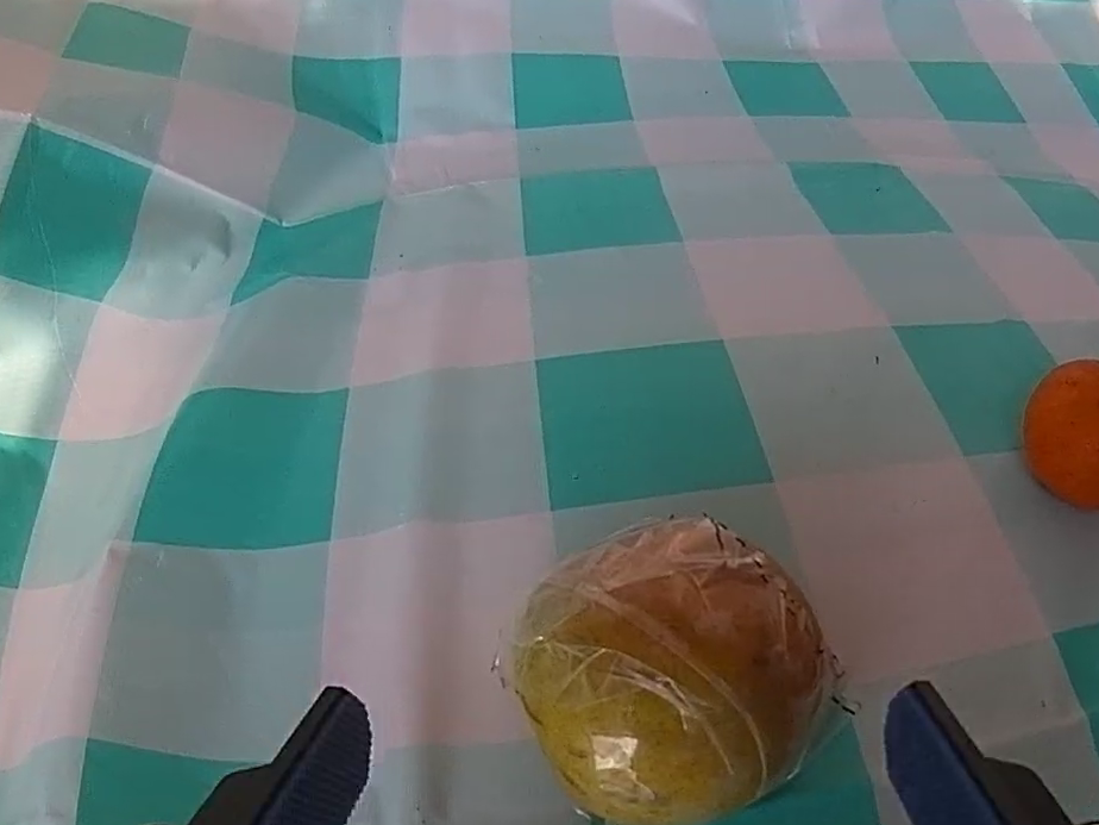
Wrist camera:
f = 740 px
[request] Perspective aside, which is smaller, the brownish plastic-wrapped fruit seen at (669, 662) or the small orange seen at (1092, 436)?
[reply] the small orange
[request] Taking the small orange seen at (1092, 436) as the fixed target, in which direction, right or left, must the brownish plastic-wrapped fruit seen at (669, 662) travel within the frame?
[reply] right
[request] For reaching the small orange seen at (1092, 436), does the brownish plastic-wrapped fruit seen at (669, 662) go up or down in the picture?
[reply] up
